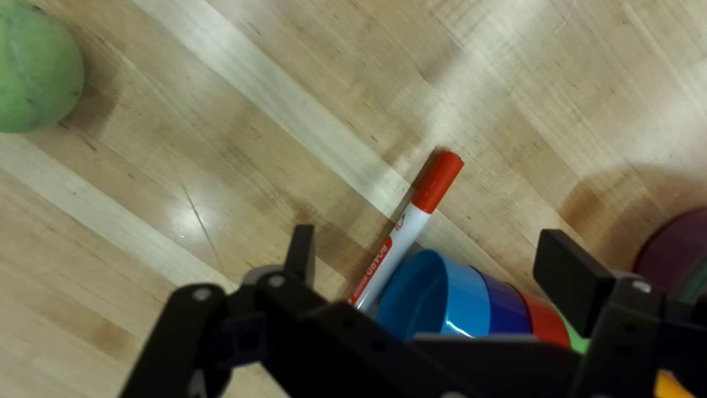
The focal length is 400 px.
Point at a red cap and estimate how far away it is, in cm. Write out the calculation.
Pixel: (448, 165)
Endpoints: (420, 208), (454, 154)
Size in the image = sqrt((454 - 420)^2 + (208 - 154)^2) = 64 px
Physical size: about 4.0 cm
Depth = focal length * physical size / size in the image = 400 * 4.0 / 64 = 25.0 cm
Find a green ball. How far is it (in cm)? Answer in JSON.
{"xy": [40, 56], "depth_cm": 18.5}
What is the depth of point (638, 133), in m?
0.264
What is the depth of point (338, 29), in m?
0.234
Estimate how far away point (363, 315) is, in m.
0.094
